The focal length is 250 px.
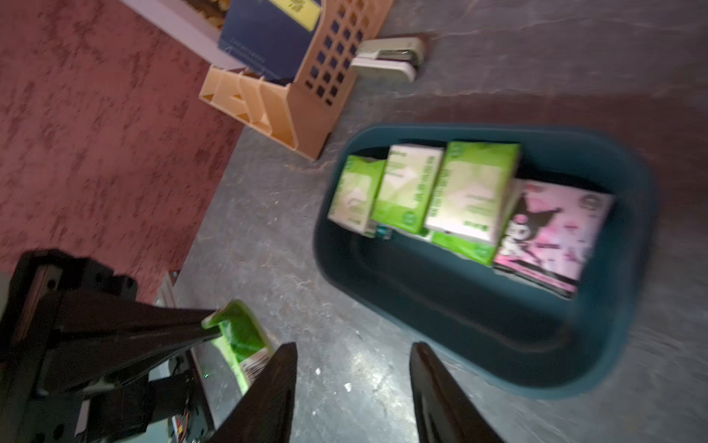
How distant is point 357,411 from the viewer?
0.275 m

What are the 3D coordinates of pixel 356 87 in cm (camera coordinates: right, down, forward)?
(1.1, -18.7, 38.6)

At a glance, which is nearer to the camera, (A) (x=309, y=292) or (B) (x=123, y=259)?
(A) (x=309, y=292)

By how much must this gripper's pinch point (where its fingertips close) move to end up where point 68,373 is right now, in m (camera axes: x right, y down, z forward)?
(-0.141, 0.022, 0.029)

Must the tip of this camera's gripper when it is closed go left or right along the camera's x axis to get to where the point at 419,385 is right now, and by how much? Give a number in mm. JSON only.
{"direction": "right", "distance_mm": 22}

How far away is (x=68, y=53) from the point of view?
41.4 centimetres

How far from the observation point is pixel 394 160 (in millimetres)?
244

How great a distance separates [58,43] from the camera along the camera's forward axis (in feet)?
1.322

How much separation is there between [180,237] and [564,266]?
0.767 m

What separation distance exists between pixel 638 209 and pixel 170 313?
0.285 m

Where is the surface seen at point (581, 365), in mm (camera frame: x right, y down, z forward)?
(140, 83, 149)

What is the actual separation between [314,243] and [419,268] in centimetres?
11.7

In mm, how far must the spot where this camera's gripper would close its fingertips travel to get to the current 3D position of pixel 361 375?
221

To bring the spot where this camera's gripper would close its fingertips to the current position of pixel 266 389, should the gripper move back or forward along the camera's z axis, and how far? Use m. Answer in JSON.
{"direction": "back", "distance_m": 0.025}

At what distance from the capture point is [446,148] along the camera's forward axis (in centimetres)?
23.6

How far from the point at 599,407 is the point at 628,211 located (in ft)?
0.422

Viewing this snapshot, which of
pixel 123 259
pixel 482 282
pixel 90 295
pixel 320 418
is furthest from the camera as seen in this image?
pixel 123 259

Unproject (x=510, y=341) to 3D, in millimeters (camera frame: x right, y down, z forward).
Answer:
(134, 96, 206)

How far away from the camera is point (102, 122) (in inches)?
18.59

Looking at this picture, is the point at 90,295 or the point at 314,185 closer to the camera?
the point at 90,295

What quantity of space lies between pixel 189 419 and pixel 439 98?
0.625 meters

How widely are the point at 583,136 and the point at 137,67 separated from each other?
675 mm

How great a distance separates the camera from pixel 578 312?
0.599ft

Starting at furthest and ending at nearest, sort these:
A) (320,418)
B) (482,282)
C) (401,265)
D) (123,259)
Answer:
(123,259) → (320,418) → (401,265) → (482,282)

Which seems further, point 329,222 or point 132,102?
point 132,102

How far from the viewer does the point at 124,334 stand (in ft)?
0.463

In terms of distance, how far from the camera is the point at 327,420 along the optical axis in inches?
11.61
